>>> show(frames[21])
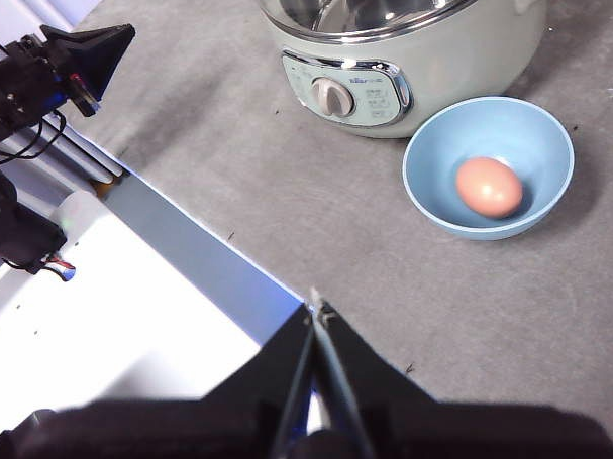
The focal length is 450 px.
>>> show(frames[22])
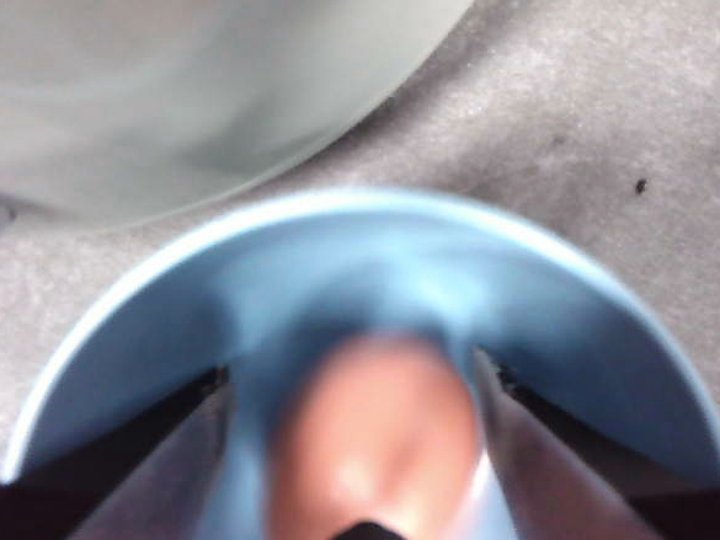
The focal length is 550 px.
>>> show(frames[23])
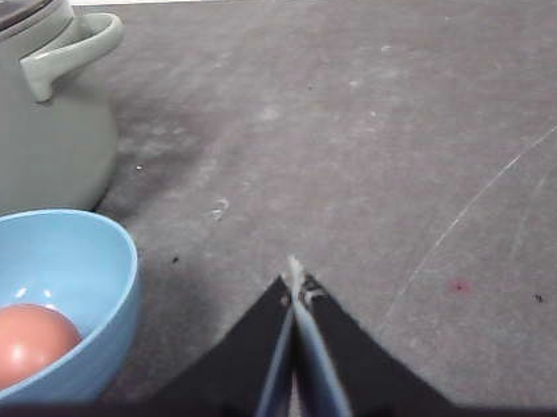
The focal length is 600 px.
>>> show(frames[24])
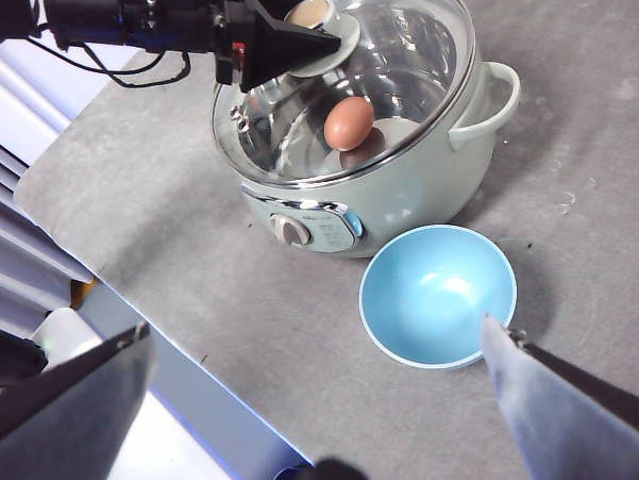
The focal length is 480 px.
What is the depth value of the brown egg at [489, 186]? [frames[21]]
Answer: 0.350 metres
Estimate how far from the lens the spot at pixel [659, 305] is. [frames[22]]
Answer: 0.144 metres
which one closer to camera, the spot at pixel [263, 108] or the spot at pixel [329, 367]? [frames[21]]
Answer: the spot at pixel [329, 367]
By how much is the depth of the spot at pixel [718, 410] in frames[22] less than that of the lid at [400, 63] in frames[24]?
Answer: 0.325 metres
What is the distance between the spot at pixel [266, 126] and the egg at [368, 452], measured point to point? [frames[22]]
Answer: 0.079 metres
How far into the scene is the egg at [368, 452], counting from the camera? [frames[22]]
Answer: 0.111 metres
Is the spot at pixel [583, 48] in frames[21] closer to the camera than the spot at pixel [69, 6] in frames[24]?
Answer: no
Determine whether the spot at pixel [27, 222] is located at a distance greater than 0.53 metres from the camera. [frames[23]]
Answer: no
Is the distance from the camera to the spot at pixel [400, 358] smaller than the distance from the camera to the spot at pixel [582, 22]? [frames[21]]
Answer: yes
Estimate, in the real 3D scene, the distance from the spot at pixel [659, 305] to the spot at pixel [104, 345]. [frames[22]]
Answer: 0.130 metres
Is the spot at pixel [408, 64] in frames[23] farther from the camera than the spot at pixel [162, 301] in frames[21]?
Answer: yes
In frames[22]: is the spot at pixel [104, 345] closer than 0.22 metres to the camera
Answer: yes
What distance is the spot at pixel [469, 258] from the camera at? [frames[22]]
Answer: 0.109 metres
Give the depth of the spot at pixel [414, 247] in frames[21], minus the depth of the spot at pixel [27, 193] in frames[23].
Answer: 0.063 metres
